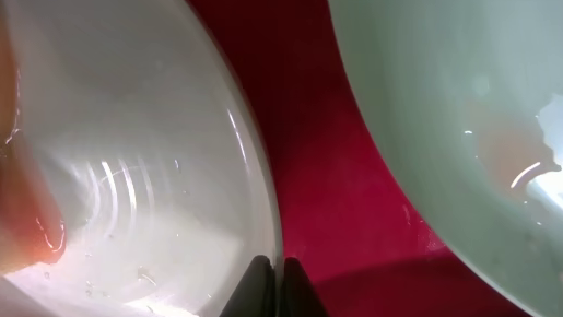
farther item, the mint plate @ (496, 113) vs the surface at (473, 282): surface at (473, 282)
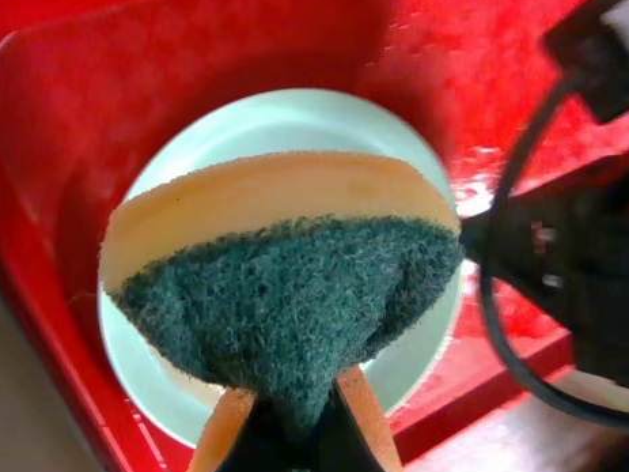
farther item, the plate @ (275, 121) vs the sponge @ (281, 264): plate
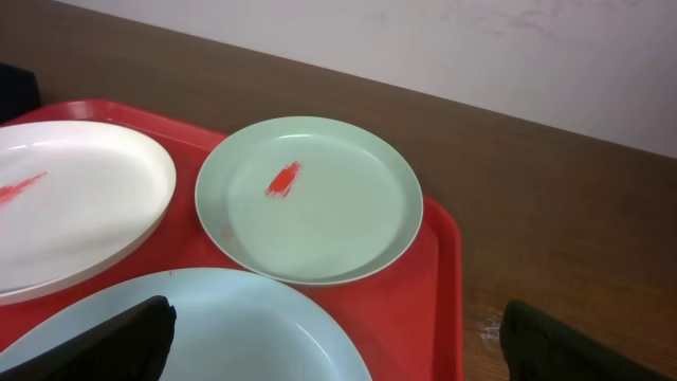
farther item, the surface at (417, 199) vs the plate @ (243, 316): surface at (417, 199)
